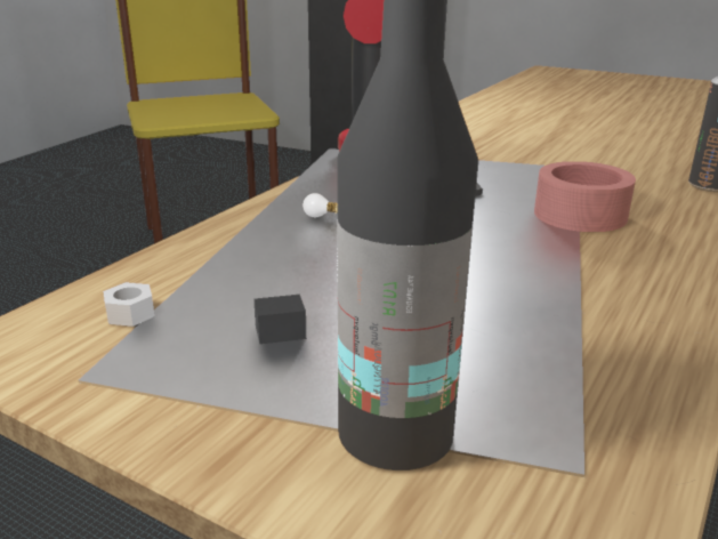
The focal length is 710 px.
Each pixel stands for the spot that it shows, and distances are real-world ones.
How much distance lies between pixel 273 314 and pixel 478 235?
11.82 inches

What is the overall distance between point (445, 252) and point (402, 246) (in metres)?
0.03

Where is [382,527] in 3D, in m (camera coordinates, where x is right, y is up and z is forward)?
(0.014, -0.144, 0.395)

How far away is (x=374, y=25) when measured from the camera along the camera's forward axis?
0.92 m

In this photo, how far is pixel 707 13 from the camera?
8.474ft

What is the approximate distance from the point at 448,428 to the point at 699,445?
0.17 metres

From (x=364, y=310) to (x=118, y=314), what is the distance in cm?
28.0

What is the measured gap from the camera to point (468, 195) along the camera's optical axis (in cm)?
37.5

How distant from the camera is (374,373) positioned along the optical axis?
408 millimetres

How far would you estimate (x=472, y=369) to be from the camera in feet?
1.76

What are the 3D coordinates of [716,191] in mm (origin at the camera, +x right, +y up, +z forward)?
(444, 97, 910)

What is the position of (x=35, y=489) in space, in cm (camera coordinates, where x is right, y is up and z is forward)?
(-63.2, -43.0, 135.4)

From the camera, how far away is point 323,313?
0.61 m

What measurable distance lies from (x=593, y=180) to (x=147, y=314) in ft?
1.76

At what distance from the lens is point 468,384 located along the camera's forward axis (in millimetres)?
519

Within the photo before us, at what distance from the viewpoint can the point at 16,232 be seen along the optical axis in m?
2.53

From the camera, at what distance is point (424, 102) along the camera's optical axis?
35.4 centimetres
